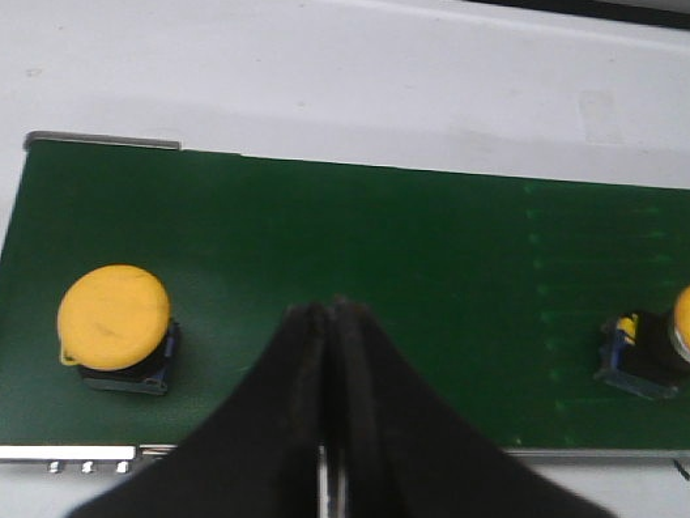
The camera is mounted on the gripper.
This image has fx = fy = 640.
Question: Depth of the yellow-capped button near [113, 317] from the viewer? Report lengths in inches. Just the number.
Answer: 9.8

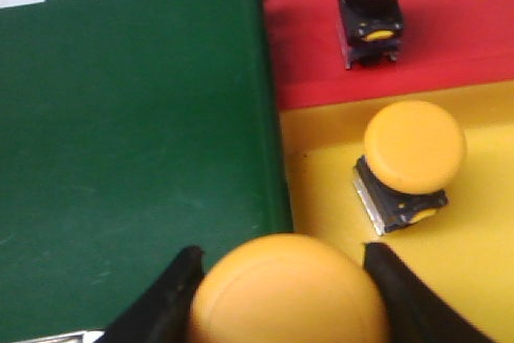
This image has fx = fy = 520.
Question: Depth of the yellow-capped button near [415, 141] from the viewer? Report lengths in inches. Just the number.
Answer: 7.9

